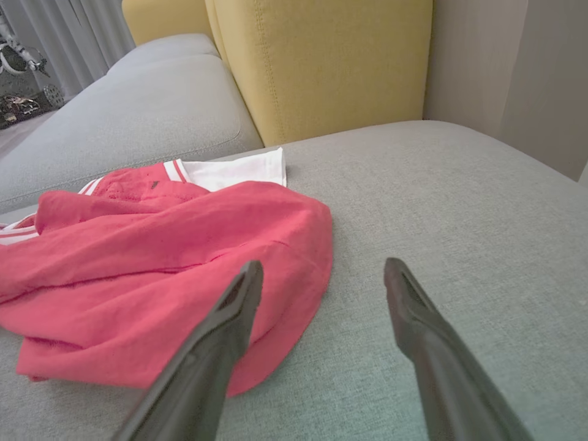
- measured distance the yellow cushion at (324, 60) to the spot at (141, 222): 0.404 m
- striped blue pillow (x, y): Not in the image
